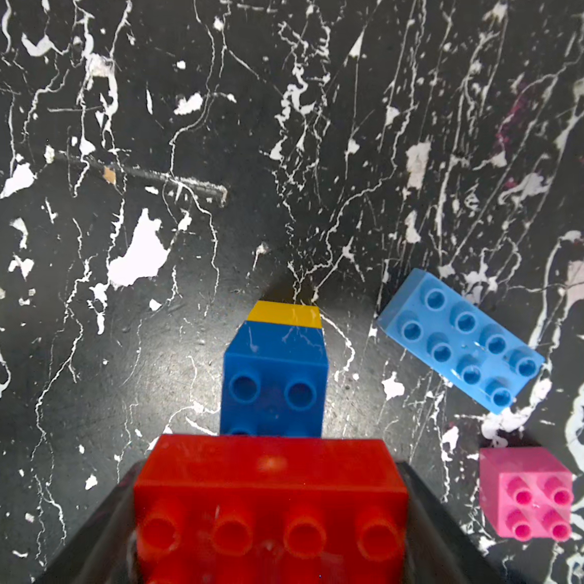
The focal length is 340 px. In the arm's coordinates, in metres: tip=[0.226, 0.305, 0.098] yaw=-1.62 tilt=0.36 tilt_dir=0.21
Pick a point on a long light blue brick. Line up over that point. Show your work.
Long light blue brick: pixel (461, 344)
Spot straight below the gripper: (278, 477)
Gap right in the picture ≈ 0.076 m
Gap up in the picture ≈ 0.020 m
Picture right, in the arm's axes = (cos(yaw), sin(yaw)) = (cos(-1.62), sin(-1.62)) = (-0.049, -0.999)
Picture up, in the arm's axes = (-sin(yaw), cos(yaw)) = (0.999, -0.049)
Move = gap right × picture right + gap up × picture up = 0.076 × (-0.049, -0.999) + 0.020 × (0.999, -0.049) = (0.016, -0.077) m
Target = tip + move = (0.226, 0.305) + (0.016, -0.077) = (0.242, 0.228) m
Length of the move = √(0.016² + (-0.077)²) = 0.079 m
Lined up before moving (within 0.02 m)? 0.079 ≥ 0.02, so no
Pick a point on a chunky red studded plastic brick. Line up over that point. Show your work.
Chunky red studded plastic brick: pixel (270, 471)
Spot straight below the gripper: (278, 477)
Gap right in the picture ≈ 0.000 m
Gap up in the picture ≈ 0.010 m
Picture right, in the arm's axes = (cos(yaw), sin(yaw)) = (cos(-1.62), sin(-1.62)) = (-0.049, -0.999)
Picture up, in the arm's axes = (-sin(yaw), cos(yaw)) = (0.999, -0.049)
Move = gap right × picture right + gap up × picture up = 0.000 × (-0.049, -0.999) + 0.010 × (0.999, -0.049) = (0.010, 0.000) m
Target = tip + move = (0.226, 0.305) + (0.010, 0.000) = (0.236, 0.305) m
Length of the move = √(0.010² + 0.000²) = 0.010 m
Lined up before moving (within 0.02 m)? 0.010 < 0.02, so yes
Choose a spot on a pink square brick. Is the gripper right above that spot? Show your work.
Pink square brick: pixel (526, 488)
Spot straight below the gripper: (278, 477)
Gap right in the picture ≈ 0.108 m
Gap up in the picture ≈ -0.041 m
Picture right, in the arm's axes = (cos(yaw), sin(yaw)) = (cos(-1.62), sin(-1.62)) = (-0.049, -0.999)
Picture up, in the arm's axes = (-sin(yaw), cos(yaw)) = (0.999, -0.049)
Move = gap right × picture right + gap up × picture up = 0.108 × (-0.049, -0.999) + (-0.041) × (0.999, -0.049) = (-0.046, -0.106) m
Target = tip + move = (0.226, 0.305) + (-0.046, -0.106) = (0.180, 0.199) m
Length of the move = √((-0.046)² + (-0.106)²) = 0.116 m
Lined up (within 0.02 m)? 0.116 ≥ 0.02, so no
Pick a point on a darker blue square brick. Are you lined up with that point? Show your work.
Darker blue square brick: pixel (273, 375)
Spot straight below the gripper: (278, 477)
Gap right in the picture ≈ -0.003 m
Gap up in the picture ≈ 0.024 m
Picture right, in the arm's axes = (cos(yaw), sin(yaw)) = (cos(-1.62), sin(-1.62)) = (-0.049, -0.999)
Picture up, in the arm's axes = (-sin(yaw), cos(yaw)) = (0.999, -0.049)
Move = gap right × picture right + gap up × picture up = -0.003 × (-0.049, -0.999) + 0.024 × (0.999, -0.049) = (0.024, 0.002) m
Target = tip + move = (0.226, 0.305) + (0.024, 0.002) = (0.250, 0.307) m
Length of the move = √(0.024² + 0.002²) = 0.024 m
Lined up (within 0.02 m)? 0.024 ≥ 0.02, so no
